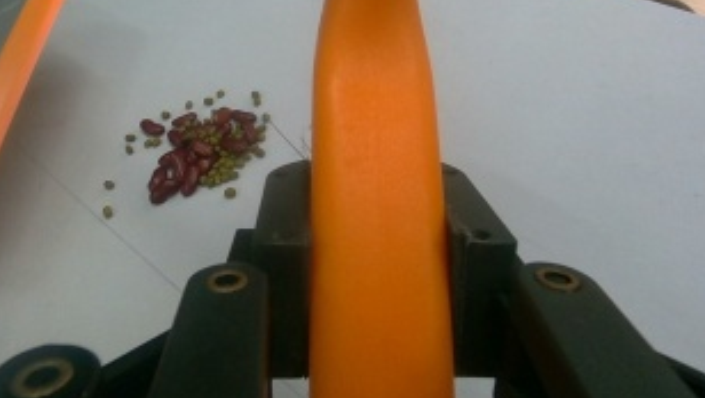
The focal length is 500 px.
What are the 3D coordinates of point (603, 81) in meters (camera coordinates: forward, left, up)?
(0.272, -0.134, 0.063)

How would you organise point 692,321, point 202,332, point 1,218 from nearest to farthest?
1. point 202,332
2. point 692,321
3. point 1,218

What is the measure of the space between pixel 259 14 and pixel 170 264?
178 millimetres

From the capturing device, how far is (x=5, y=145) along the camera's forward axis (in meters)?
0.27

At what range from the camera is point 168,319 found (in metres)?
0.21

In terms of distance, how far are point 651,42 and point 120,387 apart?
319mm

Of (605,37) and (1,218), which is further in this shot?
(605,37)

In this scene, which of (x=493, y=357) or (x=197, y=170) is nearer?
(x=493, y=357)

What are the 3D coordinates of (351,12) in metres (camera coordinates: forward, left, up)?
(0.098, 0.000, 0.037)

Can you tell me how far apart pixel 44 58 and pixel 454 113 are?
0.26 metres

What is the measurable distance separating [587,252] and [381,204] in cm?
16.6

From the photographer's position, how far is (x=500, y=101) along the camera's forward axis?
26.8 centimetres

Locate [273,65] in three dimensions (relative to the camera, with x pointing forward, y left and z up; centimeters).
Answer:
(29.0, 4.7, 8.0)

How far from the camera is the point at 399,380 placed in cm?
7.5

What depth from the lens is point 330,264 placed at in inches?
3.19

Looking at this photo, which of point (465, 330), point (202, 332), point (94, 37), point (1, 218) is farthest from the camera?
point (94, 37)

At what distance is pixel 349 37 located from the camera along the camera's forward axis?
3.79 inches

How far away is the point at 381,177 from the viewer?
0.09 metres

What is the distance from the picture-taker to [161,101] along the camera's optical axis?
10.93 inches

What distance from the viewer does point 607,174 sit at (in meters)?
0.24

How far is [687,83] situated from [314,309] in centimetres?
27.3

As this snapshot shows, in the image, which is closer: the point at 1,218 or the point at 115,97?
the point at 1,218

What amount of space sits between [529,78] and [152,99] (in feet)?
0.70
